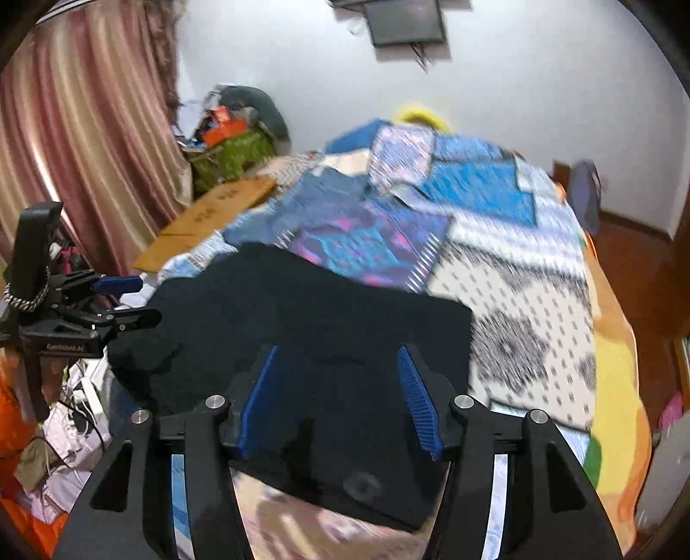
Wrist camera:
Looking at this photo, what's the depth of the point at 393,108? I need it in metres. 1.270 m
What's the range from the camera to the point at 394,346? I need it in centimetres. 20.5 cm
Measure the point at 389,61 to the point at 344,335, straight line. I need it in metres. 1.551 m
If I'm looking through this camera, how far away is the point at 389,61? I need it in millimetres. 1057 mm
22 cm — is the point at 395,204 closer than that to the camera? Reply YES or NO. NO
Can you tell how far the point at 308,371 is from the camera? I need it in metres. 0.195 m
